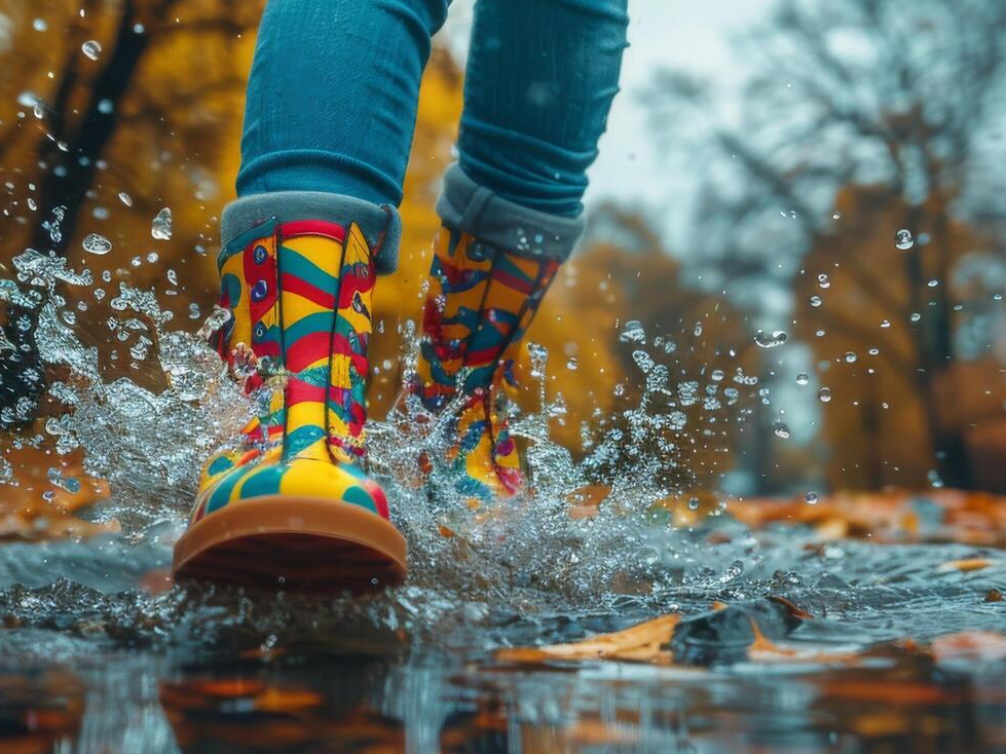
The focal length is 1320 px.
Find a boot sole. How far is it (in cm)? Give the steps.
Position in the image: (292, 545)
Endpoints: (175, 545), (405, 549)
Apparent span = sqrt((405 - 175)^2 + (549 - 545)^2) = 230 px
Real span: about 10.7 cm
Depth = focal length * real span / apparent span = 1320 * 10.7 / 230 = 61.4 cm
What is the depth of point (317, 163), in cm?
70.3
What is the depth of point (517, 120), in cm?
87.8
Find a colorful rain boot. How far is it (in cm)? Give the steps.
Position in the image: (299, 419)
Endpoints: (288, 589), (302, 222)
Apparent span = sqrt((302 - 288)^2 + (589 - 222)^2) = 367 px
Real span: about 18.9 cm
Depth = focal length * real span / apparent span = 1320 * 18.9 / 367 = 68.0 cm
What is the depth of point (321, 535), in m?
0.60
